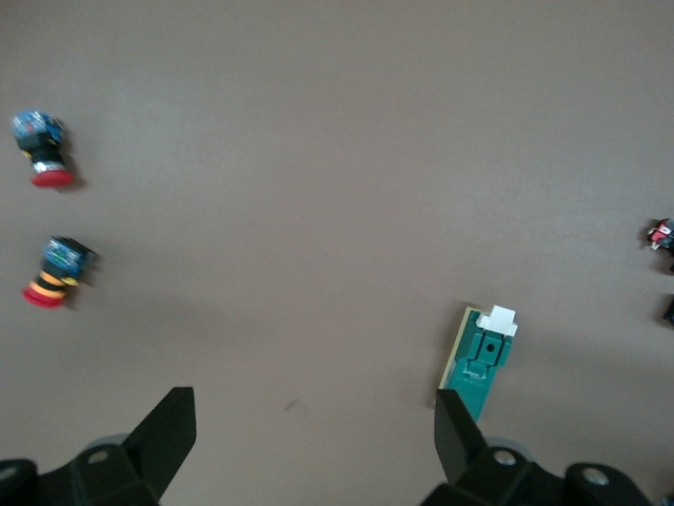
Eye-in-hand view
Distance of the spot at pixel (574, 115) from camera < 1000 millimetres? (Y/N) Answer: Y
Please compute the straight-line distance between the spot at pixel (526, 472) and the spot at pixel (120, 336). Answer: approximately 485 millimetres
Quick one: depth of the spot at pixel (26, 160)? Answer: approximately 461 millimetres
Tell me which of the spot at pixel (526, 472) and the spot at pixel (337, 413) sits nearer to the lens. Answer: the spot at pixel (526, 472)
